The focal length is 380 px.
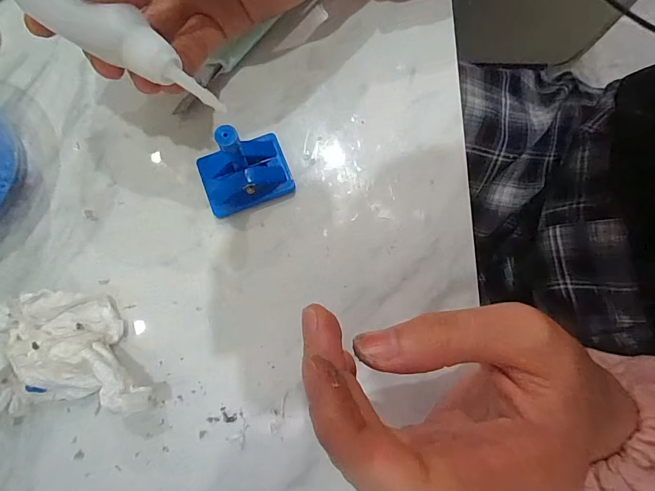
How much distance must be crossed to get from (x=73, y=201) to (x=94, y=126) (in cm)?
4.4

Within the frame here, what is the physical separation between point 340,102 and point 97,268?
156 mm

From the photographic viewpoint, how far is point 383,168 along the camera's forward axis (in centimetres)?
20.8

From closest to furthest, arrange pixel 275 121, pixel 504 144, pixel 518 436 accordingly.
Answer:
pixel 518 436 → pixel 275 121 → pixel 504 144

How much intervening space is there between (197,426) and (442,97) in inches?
8.34

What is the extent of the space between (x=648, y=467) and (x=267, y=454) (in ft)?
0.513

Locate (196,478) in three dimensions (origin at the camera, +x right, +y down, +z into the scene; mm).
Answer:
(-59, 105, 171)

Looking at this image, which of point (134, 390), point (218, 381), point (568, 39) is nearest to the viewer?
point (134, 390)

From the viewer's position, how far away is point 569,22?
2.395 feet

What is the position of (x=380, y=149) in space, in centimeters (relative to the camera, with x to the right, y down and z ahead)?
(2.9, -5.2, 21.1)

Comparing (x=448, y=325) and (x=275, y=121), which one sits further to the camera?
(x=275, y=121)

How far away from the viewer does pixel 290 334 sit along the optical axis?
0.188 m

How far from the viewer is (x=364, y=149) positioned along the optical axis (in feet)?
0.691

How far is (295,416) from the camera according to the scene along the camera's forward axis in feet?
0.586

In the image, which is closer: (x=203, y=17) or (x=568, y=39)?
(x=203, y=17)

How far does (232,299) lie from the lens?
190 mm

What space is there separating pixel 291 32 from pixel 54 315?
0.648 feet

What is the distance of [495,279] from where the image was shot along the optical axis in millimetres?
409

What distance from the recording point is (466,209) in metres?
0.203

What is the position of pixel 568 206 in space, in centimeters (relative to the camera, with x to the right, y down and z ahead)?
(21.1, -3.4, 34.3)

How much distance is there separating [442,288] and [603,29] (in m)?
0.831

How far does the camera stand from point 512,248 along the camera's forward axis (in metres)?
0.407

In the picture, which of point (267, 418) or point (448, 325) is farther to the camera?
point (267, 418)
